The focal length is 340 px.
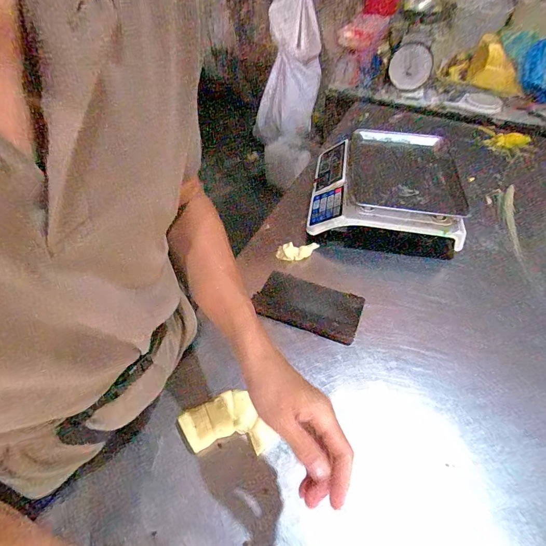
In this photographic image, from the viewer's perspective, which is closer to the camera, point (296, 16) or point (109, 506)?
point (109, 506)

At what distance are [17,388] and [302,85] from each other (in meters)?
2.249

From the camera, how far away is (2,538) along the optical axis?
10.66 inches

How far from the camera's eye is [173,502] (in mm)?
448

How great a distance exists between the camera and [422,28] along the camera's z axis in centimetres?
143.7

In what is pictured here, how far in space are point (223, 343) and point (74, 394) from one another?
324 mm

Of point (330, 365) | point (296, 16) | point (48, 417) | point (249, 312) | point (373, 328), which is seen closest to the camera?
point (48, 417)

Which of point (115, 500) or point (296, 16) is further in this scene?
point (296, 16)

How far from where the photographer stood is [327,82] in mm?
1695

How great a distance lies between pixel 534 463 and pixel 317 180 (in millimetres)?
672

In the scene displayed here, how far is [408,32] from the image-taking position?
1465 millimetres

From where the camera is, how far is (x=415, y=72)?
57.69 inches

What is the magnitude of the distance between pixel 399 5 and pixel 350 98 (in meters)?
0.525

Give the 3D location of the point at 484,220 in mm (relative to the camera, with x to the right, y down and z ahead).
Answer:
(522, -129, 829)

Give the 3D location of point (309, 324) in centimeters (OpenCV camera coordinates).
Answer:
(6.8, 9.7, 63.4)

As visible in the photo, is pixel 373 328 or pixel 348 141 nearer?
pixel 373 328

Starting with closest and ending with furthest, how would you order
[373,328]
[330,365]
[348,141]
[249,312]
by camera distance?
[249,312], [330,365], [373,328], [348,141]

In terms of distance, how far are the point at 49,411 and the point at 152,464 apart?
0.252 meters

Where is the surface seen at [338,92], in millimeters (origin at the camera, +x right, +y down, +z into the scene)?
(304, -839, 1559)

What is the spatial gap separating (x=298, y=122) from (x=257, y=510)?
206.3 cm

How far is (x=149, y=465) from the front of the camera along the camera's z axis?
474 millimetres

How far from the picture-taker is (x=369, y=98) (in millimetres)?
1328

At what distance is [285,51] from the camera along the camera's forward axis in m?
2.109
